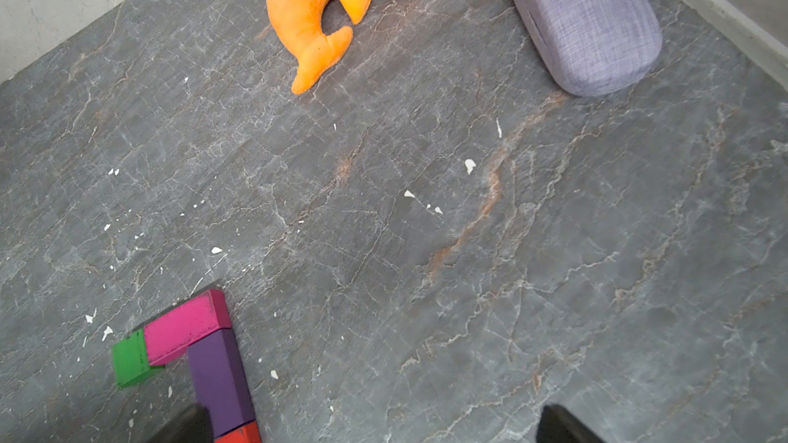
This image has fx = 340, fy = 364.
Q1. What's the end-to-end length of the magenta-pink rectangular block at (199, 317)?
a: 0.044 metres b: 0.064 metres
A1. b

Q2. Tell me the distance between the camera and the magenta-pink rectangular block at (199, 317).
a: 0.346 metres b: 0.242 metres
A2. b

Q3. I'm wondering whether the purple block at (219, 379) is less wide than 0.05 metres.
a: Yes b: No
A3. a

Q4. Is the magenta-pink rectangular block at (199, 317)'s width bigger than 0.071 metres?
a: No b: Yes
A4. a

